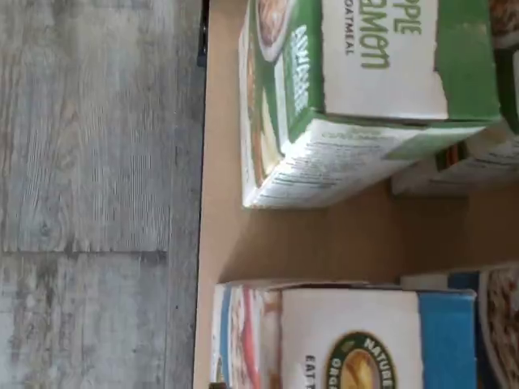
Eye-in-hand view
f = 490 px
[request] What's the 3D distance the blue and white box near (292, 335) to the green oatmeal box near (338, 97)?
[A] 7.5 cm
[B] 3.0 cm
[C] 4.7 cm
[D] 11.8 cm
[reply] [A]
